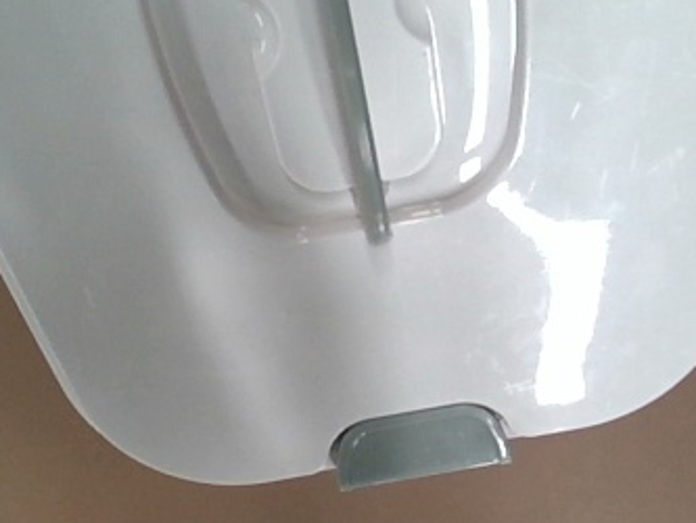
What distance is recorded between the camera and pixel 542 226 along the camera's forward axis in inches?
9.71

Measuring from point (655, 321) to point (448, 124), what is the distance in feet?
0.324

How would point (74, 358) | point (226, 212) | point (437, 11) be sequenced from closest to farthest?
1. point (437, 11)
2. point (226, 212)
3. point (74, 358)

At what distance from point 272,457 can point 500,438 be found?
8.1 cm

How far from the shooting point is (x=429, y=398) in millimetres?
275

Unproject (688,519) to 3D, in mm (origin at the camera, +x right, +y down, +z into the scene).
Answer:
(230, 174, 524)

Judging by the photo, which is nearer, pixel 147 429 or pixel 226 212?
pixel 226 212

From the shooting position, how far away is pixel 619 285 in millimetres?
257

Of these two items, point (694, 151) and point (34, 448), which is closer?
point (694, 151)

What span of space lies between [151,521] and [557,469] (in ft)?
0.855

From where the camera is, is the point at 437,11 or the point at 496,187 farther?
the point at 496,187

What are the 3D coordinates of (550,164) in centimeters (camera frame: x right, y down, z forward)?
(5.9, -2.8, 23.7)

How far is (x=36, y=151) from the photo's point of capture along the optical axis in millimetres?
227

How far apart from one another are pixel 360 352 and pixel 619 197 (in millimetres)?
93

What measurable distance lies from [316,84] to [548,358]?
0.391 feet

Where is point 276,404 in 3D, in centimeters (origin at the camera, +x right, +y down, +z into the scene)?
(-2.4, 4.9, 27.2)

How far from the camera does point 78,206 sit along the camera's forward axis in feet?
0.771

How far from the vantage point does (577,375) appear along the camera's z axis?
0.274 meters

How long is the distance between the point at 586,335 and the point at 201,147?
0.449ft

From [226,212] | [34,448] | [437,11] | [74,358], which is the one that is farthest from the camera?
[34,448]

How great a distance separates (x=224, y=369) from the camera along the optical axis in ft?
0.865

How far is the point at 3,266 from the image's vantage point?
0.243 metres

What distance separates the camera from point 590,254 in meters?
0.251
